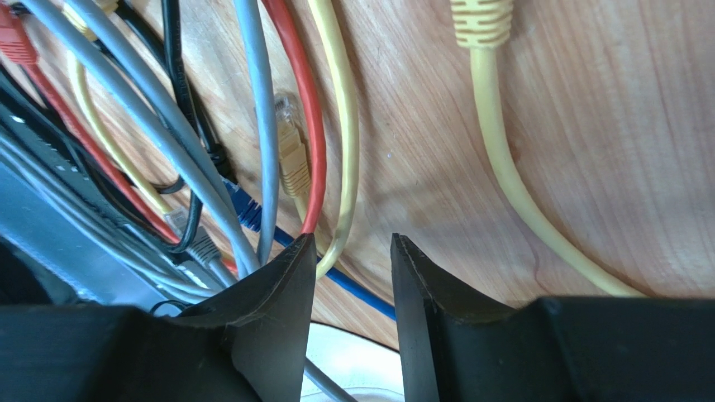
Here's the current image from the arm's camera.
gripper has to go left to reach the red plug near (23, 53)? Reply YES or NO.

YES

Still short of the red plug near (23, 53) after the jaws advance 4 cm straight ahead? Reply YES or NO.

YES

